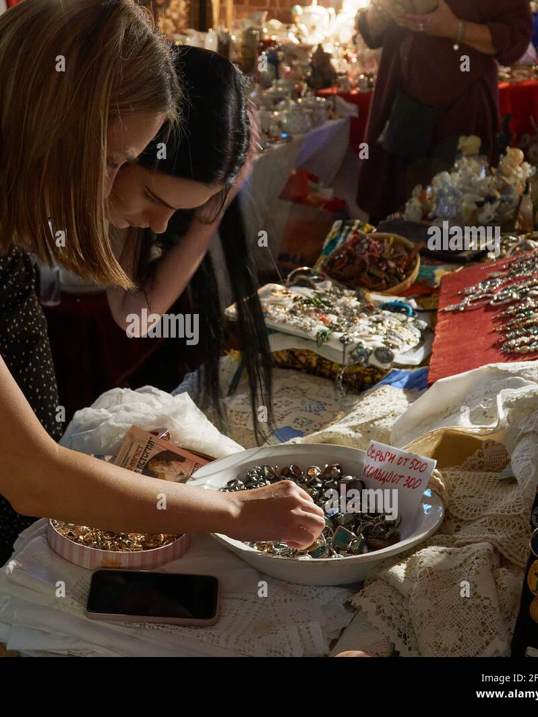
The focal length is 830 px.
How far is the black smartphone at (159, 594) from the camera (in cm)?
101.7
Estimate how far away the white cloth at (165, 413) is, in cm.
138.1
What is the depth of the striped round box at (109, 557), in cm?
107.9
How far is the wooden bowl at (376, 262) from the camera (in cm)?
236.3
